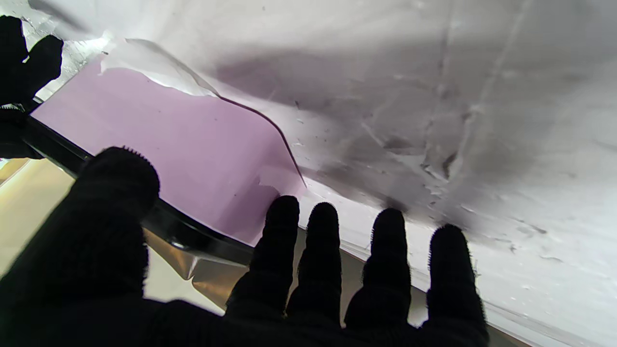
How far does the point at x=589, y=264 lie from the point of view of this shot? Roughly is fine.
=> 10 cm.
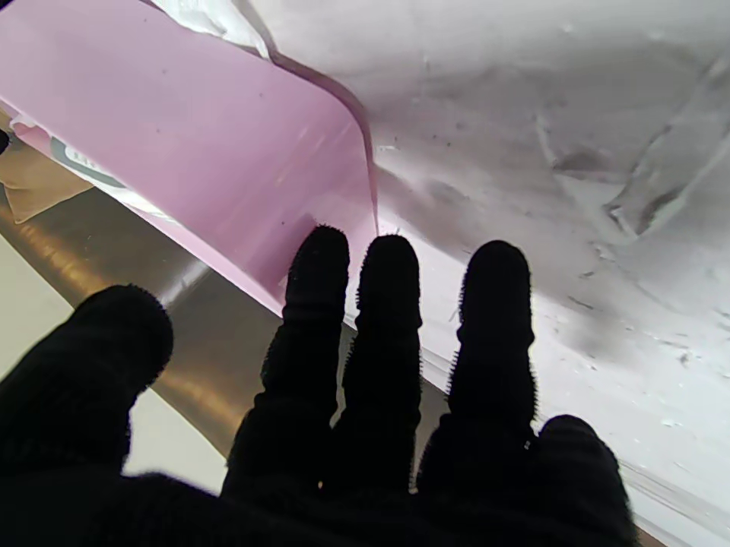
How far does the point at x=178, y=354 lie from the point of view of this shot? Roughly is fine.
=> 46 cm.
